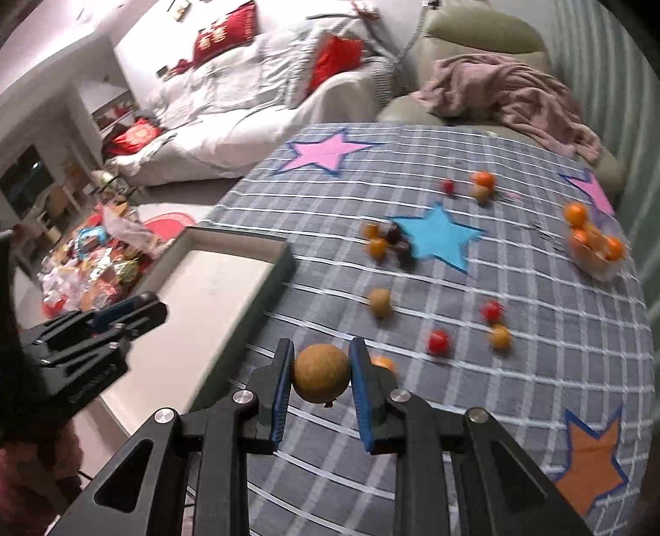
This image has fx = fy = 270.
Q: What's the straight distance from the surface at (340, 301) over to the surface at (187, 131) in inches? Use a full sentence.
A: As the crow flies, the surface at (340, 301) to the surface at (187, 131) is 72.3 inches.
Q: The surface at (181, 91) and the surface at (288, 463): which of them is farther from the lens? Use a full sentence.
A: Measured from the camera, the farther of the surface at (181, 91) and the surface at (288, 463) is the surface at (181, 91).
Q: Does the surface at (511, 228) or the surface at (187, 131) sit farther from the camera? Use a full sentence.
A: Depth comparison of the surface at (511, 228) and the surface at (187, 131): the farther is the surface at (187, 131).
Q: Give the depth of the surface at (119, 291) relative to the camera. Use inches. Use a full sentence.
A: The surface at (119, 291) is at a depth of 21.5 inches.
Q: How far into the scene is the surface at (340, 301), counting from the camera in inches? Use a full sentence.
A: The surface at (340, 301) is at a depth of 10.9 inches.
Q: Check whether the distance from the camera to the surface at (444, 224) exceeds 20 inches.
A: No
